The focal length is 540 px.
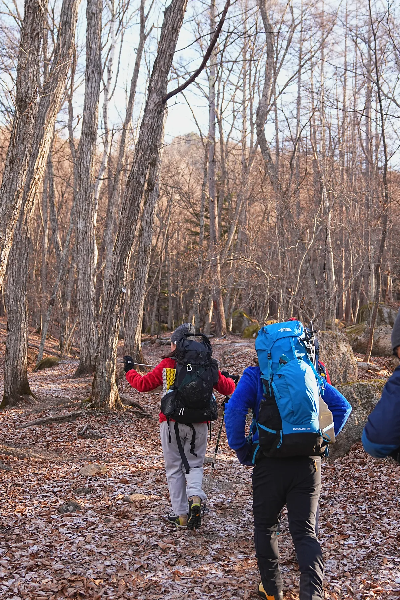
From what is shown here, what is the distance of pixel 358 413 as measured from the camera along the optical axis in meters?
7.95

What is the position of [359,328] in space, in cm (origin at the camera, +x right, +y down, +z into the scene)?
(607, 107, 2022)

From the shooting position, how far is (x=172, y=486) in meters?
5.41

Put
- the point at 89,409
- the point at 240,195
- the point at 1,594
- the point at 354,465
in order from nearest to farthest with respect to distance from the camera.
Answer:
the point at 1,594
the point at 354,465
the point at 89,409
the point at 240,195

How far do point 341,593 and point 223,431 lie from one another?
5891mm

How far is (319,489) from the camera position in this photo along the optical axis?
366 centimetres

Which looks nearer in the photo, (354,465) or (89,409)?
(354,465)

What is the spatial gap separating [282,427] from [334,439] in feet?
1.68

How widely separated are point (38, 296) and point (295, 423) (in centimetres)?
2777

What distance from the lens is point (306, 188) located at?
27.1 metres

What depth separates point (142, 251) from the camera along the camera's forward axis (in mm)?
15465

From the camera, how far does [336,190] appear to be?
19.8 meters

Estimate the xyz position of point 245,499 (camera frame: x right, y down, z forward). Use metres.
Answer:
(0.55, 2.44, 6.43)

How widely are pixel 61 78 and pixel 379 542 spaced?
8.33 m

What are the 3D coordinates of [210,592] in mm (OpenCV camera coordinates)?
(79, 2319, 4140)

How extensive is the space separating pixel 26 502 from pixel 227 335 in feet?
50.2

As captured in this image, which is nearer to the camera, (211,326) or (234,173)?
(211,326)

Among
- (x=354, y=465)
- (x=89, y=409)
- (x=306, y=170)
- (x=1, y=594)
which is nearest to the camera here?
(x=1, y=594)

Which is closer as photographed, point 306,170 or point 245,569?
point 245,569

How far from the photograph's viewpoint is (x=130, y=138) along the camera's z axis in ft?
84.1

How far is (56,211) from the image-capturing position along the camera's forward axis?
89.2 feet

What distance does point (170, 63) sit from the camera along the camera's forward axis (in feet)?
32.5

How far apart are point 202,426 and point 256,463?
1.63 m
